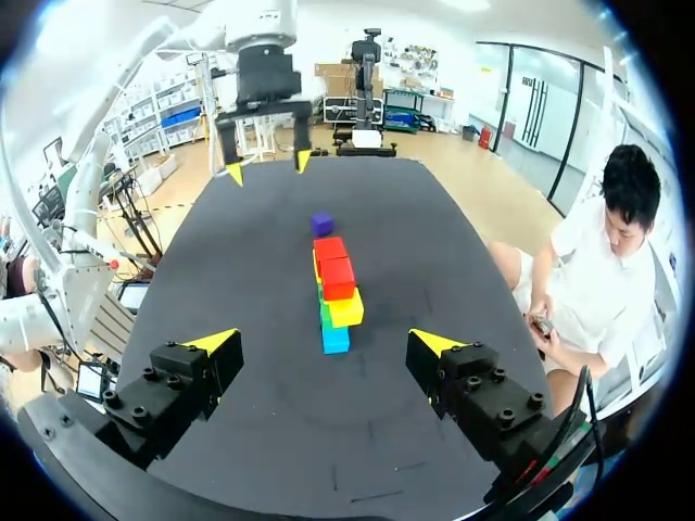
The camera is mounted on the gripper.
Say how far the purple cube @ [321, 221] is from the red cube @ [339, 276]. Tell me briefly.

It's about 21.4 cm.

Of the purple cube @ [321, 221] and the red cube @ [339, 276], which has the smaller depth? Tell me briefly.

Closer: the red cube

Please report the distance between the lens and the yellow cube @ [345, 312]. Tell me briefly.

It's 22.1 cm away.

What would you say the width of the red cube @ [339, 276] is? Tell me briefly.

I'd put it at 3.0 cm.

